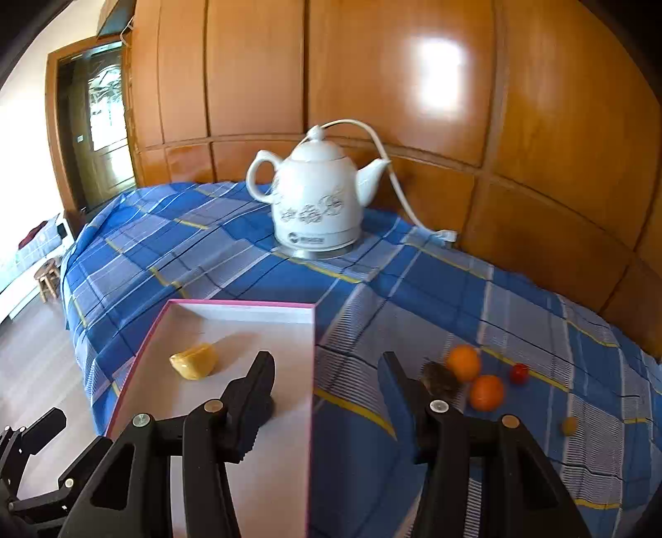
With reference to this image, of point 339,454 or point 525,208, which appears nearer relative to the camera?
point 339,454

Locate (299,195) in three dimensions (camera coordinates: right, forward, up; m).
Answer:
(-0.037, 0.341, 0.132)

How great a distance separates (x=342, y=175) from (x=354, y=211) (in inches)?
2.31

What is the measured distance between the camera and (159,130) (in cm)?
75.2

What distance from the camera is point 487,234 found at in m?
0.41

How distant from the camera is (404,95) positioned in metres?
0.34

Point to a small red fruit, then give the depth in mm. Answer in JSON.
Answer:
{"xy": [518, 373], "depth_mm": 221}

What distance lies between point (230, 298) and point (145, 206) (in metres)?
0.57

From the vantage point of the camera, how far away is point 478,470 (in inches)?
6.22

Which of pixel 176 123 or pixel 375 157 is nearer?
pixel 375 157

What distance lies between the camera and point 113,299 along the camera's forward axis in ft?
0.97

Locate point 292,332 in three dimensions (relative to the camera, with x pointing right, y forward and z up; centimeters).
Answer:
(-3.7, 27.8, -4.8)

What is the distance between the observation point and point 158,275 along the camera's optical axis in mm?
347

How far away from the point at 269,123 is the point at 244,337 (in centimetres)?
53.0

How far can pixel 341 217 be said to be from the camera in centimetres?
36.1

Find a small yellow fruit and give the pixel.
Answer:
(570, 425)

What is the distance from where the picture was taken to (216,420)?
6.7 cm

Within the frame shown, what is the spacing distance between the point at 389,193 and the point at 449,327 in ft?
1.01
